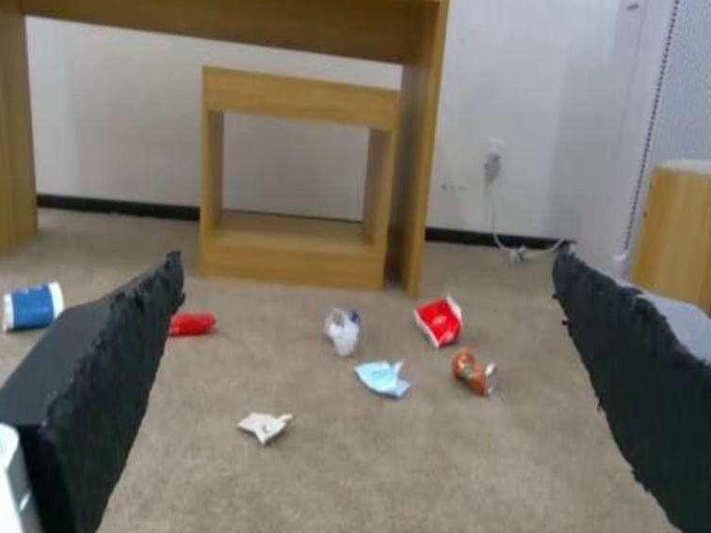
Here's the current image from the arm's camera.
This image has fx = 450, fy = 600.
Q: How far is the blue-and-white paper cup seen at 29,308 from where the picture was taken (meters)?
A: 1.01 m
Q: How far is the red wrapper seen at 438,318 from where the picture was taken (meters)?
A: 1.22 m
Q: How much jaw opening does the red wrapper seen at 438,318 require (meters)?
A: 0.11 m
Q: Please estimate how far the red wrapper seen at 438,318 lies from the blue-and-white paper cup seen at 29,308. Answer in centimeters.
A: 98 cm
